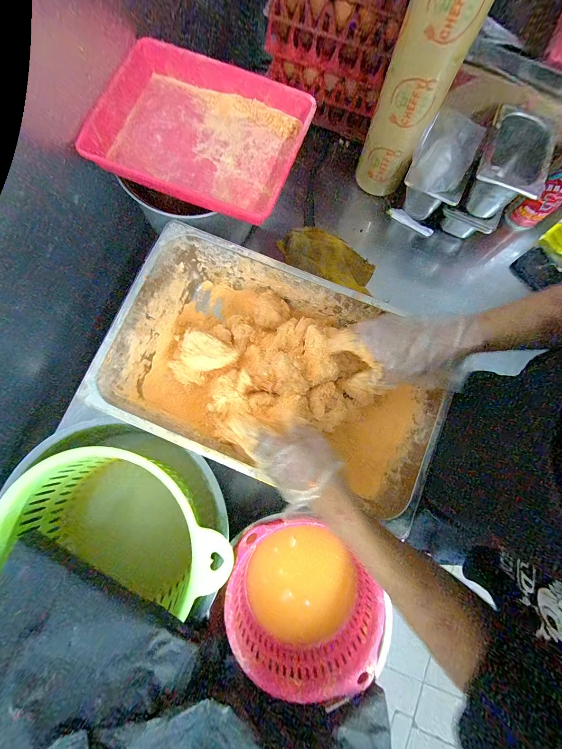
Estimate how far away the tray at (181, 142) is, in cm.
46.1
